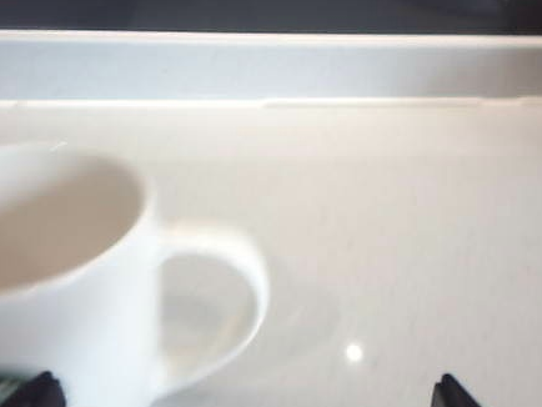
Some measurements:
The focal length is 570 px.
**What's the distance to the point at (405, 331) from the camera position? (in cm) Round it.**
26 cm

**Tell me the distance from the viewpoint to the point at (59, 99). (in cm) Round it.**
46 cm

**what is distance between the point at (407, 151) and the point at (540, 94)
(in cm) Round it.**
17 cm

